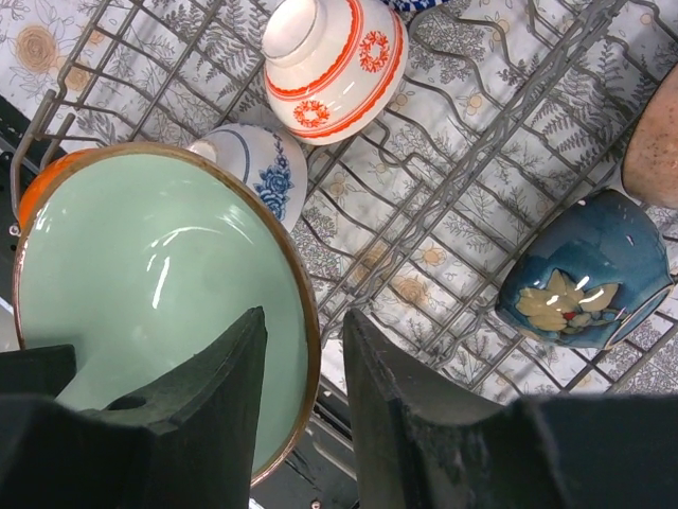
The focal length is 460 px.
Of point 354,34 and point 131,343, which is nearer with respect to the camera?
point 131,343

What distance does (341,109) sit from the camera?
1.008 feet

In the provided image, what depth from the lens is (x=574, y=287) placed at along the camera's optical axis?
30.0 cm

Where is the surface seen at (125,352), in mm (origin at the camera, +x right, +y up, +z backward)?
(-87, -40, -180)

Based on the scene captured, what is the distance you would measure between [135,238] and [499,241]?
32.4 centimetres

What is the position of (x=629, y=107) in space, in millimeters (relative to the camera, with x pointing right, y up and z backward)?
(235, 119, -388)

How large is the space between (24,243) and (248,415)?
0.114 metres

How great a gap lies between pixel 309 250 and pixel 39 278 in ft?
0.877

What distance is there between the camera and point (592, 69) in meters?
0.382

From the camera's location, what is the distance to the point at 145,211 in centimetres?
16.0

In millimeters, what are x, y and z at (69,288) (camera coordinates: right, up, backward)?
(-104, -13, -168)

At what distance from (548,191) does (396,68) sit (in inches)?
7.14

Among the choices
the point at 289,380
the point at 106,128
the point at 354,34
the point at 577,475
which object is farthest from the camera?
the point at 106,128

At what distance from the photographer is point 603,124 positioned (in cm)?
39.0

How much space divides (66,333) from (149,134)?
27.4 cm

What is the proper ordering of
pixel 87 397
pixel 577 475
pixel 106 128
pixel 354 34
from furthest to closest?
pixel 106 128 → pixel 354 34 → pixel 87 397 → pixel 577 475

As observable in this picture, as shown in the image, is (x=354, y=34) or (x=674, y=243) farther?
(x=674, y=243)

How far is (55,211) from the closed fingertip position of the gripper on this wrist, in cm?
9.3

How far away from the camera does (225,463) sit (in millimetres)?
74

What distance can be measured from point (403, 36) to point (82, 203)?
24.4 cm

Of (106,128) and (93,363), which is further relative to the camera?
(106,128)

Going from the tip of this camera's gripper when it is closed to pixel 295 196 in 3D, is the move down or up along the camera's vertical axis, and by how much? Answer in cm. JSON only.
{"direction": "up", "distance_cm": 6.1}

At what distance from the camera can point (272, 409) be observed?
143 mm

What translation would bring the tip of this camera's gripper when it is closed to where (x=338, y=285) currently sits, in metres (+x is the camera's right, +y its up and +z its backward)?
(0.011, -0.008, -0.266)

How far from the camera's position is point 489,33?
379 mm

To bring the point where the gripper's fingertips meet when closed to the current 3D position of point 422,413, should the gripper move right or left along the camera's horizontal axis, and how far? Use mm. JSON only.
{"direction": "right", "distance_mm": 24}

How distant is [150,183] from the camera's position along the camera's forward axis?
0.148 metres
